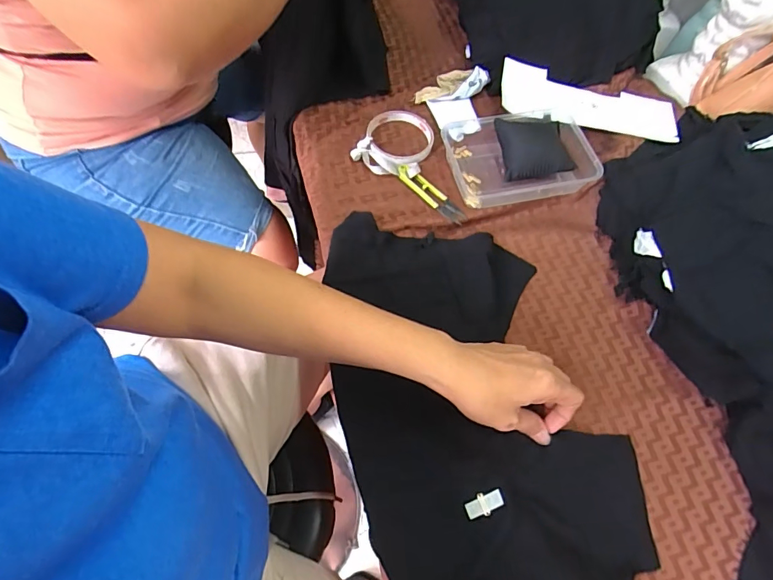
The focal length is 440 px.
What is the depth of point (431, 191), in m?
0.524
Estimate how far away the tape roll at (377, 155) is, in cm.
55.5
